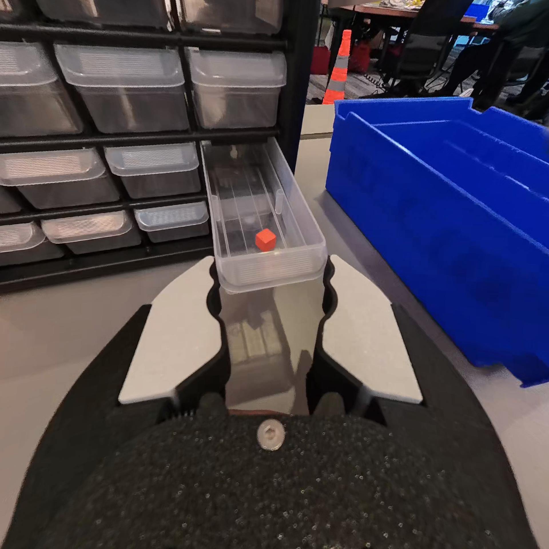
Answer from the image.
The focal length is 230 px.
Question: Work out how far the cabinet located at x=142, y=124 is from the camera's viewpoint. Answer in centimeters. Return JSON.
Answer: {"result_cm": 14.2}

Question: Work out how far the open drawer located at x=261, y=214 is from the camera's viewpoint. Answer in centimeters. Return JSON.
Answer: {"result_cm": 16.4}

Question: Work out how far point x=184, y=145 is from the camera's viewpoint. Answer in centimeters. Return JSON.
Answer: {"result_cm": 15.6}

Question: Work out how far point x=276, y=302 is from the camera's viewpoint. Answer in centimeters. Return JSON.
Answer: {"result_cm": 20.8}

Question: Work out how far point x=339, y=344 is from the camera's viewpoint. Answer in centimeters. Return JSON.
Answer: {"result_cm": 7.4}

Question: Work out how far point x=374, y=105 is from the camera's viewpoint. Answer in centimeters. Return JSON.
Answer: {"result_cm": 27.2}

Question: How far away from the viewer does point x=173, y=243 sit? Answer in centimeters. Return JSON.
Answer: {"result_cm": 21.7}

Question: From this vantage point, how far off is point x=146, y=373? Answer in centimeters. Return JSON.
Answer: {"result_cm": 6.5}

